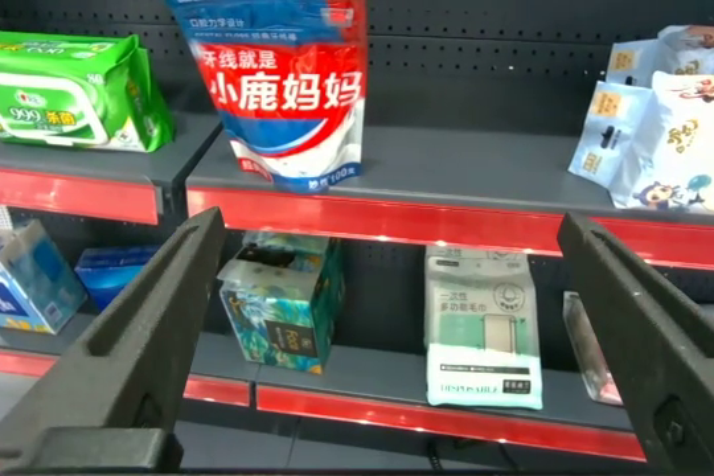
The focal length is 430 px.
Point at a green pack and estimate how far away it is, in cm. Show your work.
Pixel: (58, 90)
Endpoints: (53, 145), (58, 36)
Size in the image = √((58 - 53)² + (145 - 36)²) = 109 px
Real size ≈ 11.1 cm
Depth = focal length · real size / size in the image = 430 · 11.1 / 109 = 43.8 cm
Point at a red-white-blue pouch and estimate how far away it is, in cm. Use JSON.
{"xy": [278, 48], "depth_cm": 35.3}
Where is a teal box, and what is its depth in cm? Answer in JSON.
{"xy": [5, 269], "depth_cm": 69.0}
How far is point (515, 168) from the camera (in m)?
0.45
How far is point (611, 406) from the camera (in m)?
0.68
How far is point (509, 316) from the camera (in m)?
0.70
